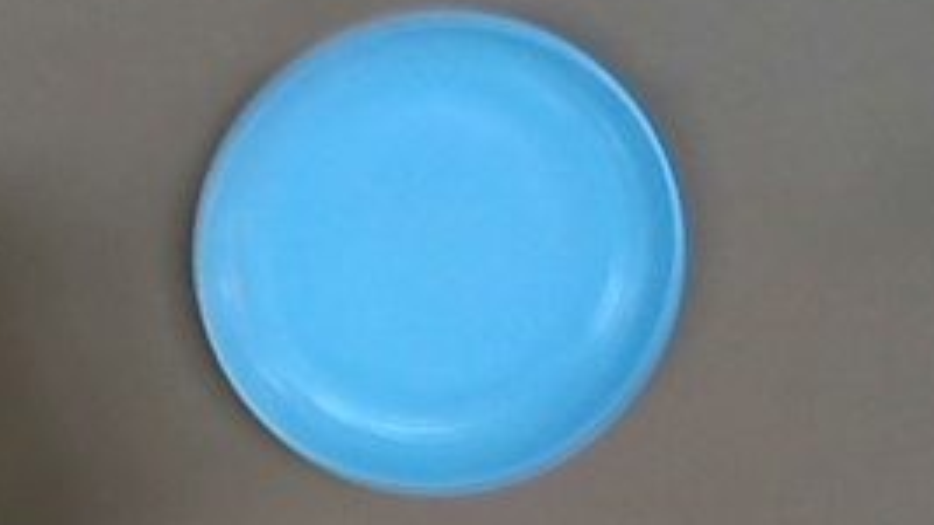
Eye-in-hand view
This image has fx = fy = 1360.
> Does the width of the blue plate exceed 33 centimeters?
no
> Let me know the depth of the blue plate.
About 56.5 centimeters from the camera.
